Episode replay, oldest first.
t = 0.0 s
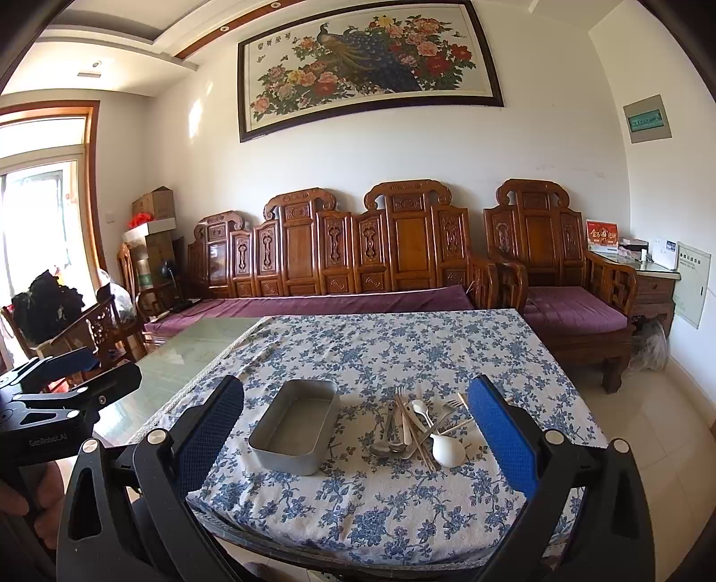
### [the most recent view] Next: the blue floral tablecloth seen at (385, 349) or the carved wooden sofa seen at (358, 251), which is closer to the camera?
the blue floral tablecloth

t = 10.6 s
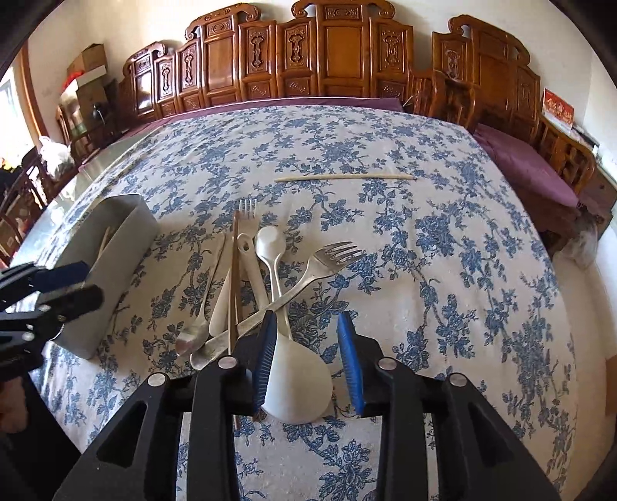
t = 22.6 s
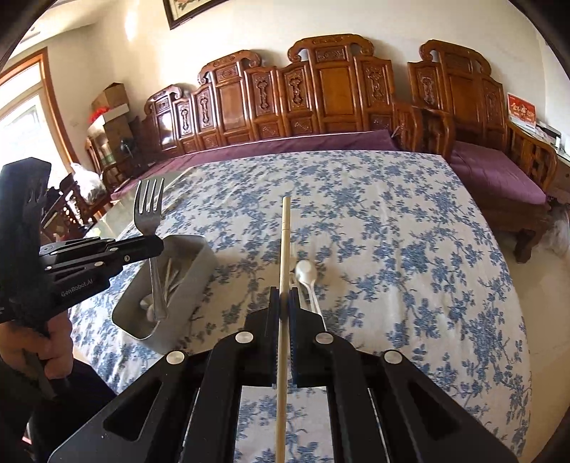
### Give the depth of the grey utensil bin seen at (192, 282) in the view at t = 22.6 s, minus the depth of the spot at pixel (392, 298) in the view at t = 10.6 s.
12.1 cm

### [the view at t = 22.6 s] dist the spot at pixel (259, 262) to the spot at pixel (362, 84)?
122.1 cm

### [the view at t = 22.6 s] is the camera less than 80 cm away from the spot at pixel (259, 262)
yes

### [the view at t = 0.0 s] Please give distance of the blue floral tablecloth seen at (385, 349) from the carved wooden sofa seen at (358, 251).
100.1 cm

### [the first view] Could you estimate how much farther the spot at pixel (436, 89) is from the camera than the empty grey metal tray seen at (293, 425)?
78.0 cm

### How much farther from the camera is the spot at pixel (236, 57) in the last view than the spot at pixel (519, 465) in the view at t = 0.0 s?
106.2 cm

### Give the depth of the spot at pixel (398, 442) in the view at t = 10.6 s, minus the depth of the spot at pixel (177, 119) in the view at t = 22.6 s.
-146.7 cm

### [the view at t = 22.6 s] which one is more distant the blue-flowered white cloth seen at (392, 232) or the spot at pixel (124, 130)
the spot at pixel (124, 130)

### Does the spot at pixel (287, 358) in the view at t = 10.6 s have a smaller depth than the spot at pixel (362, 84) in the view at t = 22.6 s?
yes

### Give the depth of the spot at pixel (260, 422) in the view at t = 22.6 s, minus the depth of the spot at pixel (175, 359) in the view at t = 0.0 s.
-63.6 cm

